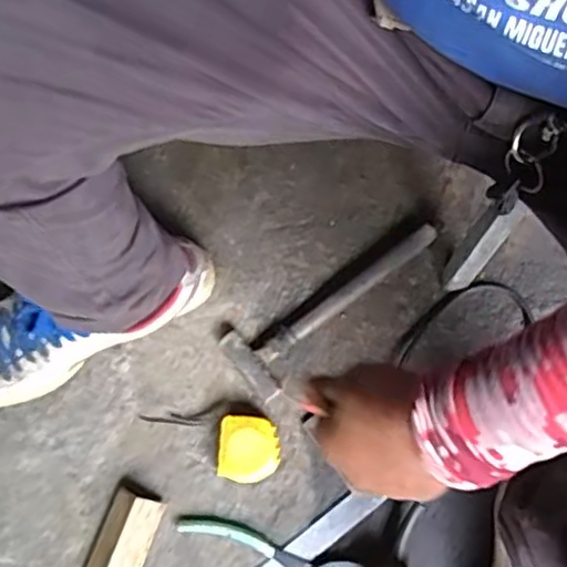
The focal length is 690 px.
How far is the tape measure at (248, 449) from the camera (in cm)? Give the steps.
Edge pixels: (246, 415), (246, 484)
Actual span ~ 7.1 cm
Span in pixels = 484 - 415 = 69 px
Distance = focal length * actual span / span in pixels = 690 * 7.1 / 69 = 71.0 cm
